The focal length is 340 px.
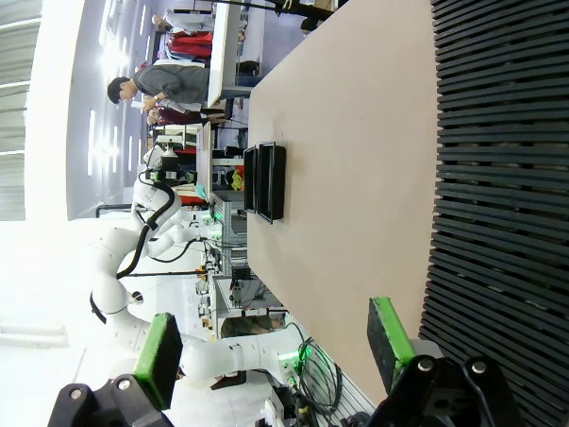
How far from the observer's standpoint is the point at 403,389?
0.084m

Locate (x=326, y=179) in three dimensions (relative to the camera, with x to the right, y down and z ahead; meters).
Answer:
(0.071, -0.058, 0.565)

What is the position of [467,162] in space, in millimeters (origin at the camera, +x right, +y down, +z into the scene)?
(156, -45, 260)

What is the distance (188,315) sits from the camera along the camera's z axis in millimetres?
2716

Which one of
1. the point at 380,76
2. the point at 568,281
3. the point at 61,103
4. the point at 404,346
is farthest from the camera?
the point at 61,103

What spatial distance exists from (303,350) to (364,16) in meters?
0.900

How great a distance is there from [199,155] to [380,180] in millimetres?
2918

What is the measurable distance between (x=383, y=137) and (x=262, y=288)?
3267 mm

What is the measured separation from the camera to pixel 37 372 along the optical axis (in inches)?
124.50

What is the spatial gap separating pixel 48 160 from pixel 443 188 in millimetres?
4668

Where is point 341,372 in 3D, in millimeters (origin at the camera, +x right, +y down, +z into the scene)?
(146, 411, 809)

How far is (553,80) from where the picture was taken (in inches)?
6.63

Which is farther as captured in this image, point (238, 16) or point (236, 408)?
point (236, 408)

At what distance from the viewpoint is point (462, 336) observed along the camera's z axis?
0.256 meters

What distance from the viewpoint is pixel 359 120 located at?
1.515 ft

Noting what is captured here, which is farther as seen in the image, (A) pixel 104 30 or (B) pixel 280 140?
(A) pixel 104 30

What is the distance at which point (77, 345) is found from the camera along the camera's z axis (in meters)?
3.915

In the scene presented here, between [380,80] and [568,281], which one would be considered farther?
[380,80]

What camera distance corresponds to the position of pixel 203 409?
119.45 inches

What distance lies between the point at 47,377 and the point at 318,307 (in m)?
4.329

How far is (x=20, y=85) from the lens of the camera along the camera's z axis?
3.358 m

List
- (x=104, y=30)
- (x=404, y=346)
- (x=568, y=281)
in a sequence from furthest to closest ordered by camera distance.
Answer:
(x=104, y=30), (x=568, y=281), (x=404, y=346)

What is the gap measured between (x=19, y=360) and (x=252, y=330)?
11.097 ft
